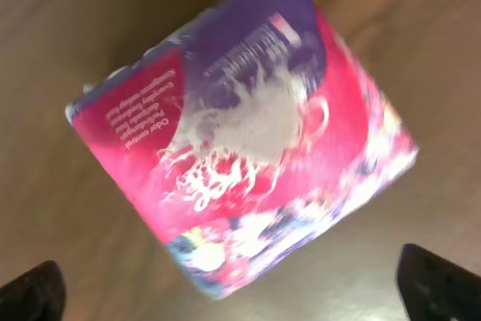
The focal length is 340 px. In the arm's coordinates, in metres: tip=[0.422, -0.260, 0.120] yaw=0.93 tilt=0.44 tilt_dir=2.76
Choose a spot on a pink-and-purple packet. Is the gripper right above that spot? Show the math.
Pink-and-purple packet: pixel (243, 133)
Going straight down, the gripper lands at: (233, 244)
Offset right in the picture: about 0.004 m
Offset up in the picture: about 0.044 m
Picture right, in the arm's axes = (cos(yaw), sin(yaw)) = (cos(0.93), sin(0.93)) = (0.598, 0.802)
Picture up, in the arm's axes = (-sin(yaw), cos(yaw)) = (-0.802, 0.598)
Move = offset right * picture right + offset up * picture up = 0.004 * (0.598, 0.802) + 0.044 * (-0.802, 0.598) = (-0.033, 0.030) m
Goal = tip + move = (0.422, -0.260) + (-0.033, 0.030) = (0.389, -0.230) m
Distance to move = sqrt((-0.033)^2 + 0.030^2) = 0.045 m
Lined up (within 0.02 m)? 0.045 >= 0.02, so no
